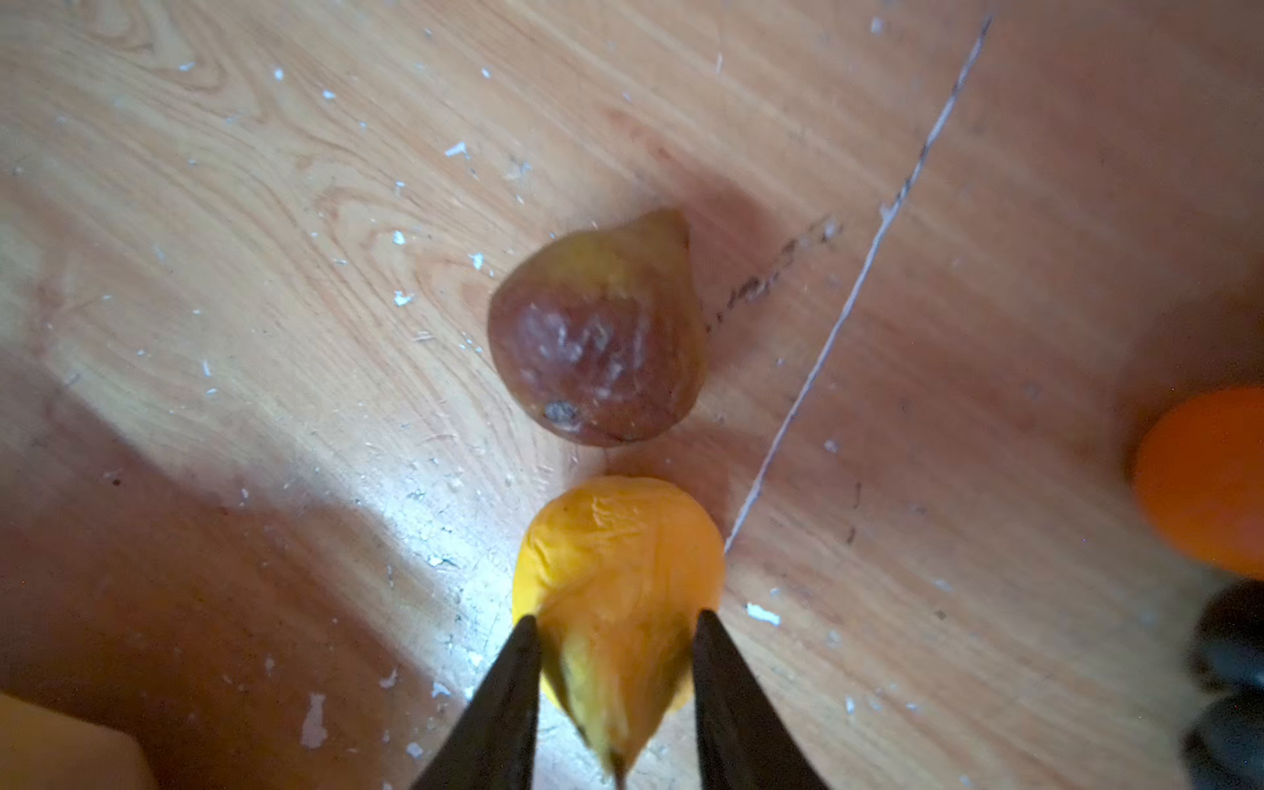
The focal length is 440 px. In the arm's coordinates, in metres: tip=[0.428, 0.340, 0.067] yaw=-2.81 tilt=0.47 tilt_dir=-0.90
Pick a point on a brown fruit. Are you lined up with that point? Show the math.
Brown fruit: at (598, 334)
Where the gripper would land: (612, 634)
Error right in the image ≈ -0.002 m
Error up in the image ≈ 0.059 m
Image right, in the arm's axes = (cos(yaw), sin(yaw)) = (cos(-2.81), sin(-2.81)) = (-0.946, -0.326)
Image up, in the arm's axes = (-sin(yaw), cos(yaw)) = (0.326, -0.946)
Move = error right × image right + error up × image up = -0.002 × (-0.946, -0.326) + 0.059 × (0.326, -0.946) = (0.021, -0.055) m
New position = tip + move = (0.428, 0.340) + (0.021, -0.055) = (0.449, 0.285) m
Distance to move = √(0.021² + (-0.055)²) = 0.059 m
Lined up (within 0.02 m)? 0.059 ≥ 0.02, so no
